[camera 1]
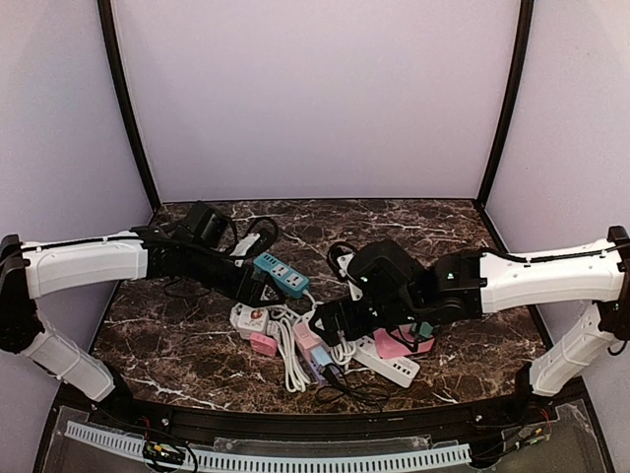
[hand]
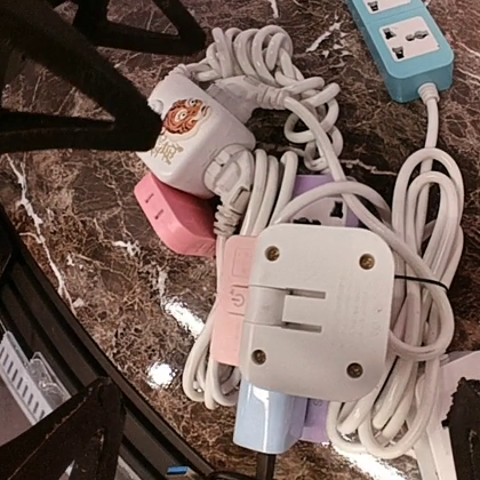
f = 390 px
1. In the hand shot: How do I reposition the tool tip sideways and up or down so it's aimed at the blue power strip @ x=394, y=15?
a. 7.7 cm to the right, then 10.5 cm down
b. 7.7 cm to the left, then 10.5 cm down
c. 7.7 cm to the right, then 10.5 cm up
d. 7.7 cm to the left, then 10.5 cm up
c.
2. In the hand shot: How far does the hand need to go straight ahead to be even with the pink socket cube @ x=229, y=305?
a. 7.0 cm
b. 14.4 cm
a.
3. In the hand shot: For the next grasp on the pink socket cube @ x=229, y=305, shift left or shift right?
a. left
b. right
a.
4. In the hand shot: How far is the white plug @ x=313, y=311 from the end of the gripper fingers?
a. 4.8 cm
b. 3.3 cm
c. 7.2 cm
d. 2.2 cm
a.
